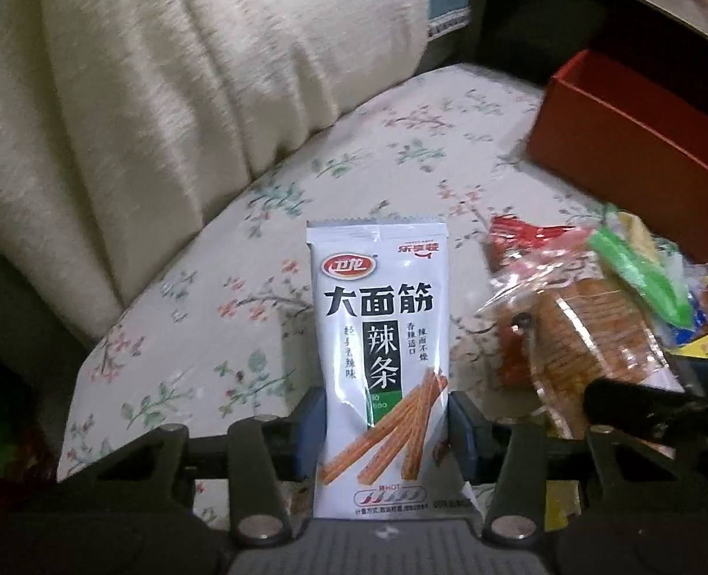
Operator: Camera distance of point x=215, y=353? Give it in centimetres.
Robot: 21.9 centimetres
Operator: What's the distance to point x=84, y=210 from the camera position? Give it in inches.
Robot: 7.2 inches
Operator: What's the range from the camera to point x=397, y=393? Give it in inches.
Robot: 5.9 inches
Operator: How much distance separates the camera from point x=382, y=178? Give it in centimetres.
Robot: 28.6 centimetres
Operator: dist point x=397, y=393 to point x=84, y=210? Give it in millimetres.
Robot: 173 millimetres
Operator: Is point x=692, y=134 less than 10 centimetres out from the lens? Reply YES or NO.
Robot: NO
